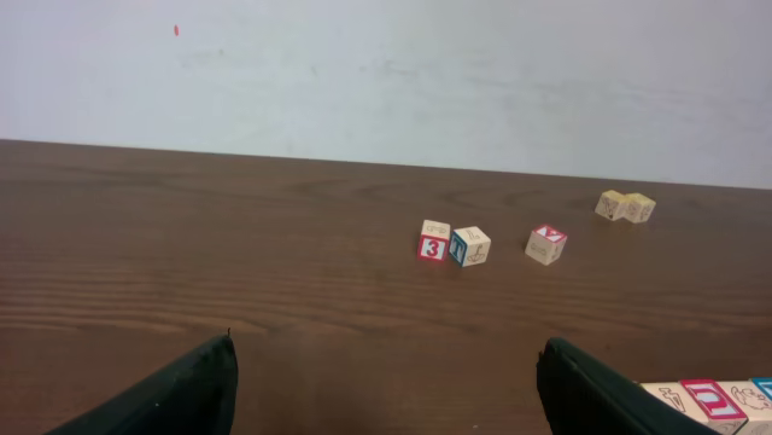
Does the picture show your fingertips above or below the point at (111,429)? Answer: Above.
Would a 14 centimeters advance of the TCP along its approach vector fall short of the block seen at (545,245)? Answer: Yes.
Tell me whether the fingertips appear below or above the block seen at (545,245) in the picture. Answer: Below.
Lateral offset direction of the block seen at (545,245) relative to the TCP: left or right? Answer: Right.
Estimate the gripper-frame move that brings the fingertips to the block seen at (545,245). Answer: 17.1 centimeters right, 14.2 centimeters down, 29.9 centimeters forward.
